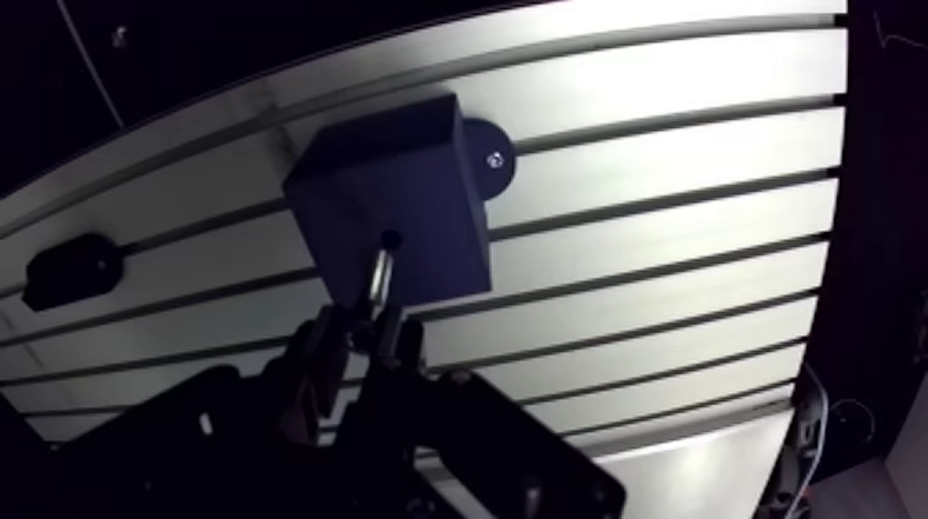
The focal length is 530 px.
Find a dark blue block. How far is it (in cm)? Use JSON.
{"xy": [381, 177], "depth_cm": 21.0}
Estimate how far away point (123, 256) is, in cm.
31.8
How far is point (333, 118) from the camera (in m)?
0.264
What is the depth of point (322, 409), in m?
0.146
